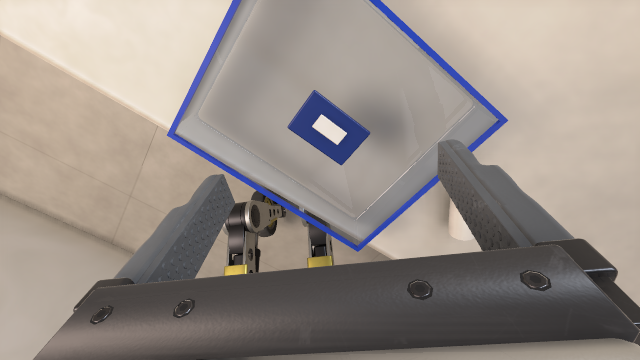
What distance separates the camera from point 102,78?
1.098 ft

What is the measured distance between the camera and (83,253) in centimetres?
144.4

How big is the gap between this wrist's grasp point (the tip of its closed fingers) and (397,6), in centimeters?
22.5

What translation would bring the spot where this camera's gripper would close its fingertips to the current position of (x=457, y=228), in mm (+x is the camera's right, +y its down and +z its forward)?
(177, 67, 227)

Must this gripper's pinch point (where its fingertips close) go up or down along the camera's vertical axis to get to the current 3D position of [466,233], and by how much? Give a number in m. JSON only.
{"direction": "down", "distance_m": 0.073}

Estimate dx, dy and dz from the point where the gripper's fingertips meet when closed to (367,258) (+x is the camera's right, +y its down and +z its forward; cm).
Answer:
(24.7, 41.8, 136.8)

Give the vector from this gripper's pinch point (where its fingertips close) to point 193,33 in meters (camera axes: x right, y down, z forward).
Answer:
(-0.139, -0.153, 0.153)

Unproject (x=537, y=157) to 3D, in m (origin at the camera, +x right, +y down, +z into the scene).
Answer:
(0.269, -0.028, 0.356)

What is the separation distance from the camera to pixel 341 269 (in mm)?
64

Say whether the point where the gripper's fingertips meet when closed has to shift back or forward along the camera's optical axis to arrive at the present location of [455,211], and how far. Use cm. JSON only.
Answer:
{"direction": "forward", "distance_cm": 21.7}

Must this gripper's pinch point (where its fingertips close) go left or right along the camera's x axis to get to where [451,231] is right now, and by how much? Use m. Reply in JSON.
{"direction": "right", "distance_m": 0.174}

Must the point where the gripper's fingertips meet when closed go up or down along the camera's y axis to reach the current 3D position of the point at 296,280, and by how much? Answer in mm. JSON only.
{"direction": "down", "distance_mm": 25}

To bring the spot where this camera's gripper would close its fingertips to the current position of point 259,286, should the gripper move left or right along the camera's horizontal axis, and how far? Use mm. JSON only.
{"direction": "left", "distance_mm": 18}

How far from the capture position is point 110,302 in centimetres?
6.9

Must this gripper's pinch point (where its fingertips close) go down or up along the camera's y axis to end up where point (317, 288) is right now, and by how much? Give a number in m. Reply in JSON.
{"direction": "down", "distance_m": 0.026}

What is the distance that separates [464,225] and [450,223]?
0.065ft

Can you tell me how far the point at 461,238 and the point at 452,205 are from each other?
0.162ft

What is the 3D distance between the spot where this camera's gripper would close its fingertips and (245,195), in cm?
125.8

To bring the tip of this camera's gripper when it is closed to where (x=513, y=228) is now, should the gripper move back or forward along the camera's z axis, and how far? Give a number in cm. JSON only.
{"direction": "back", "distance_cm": 7.0}

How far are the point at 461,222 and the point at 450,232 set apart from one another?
0.095ft
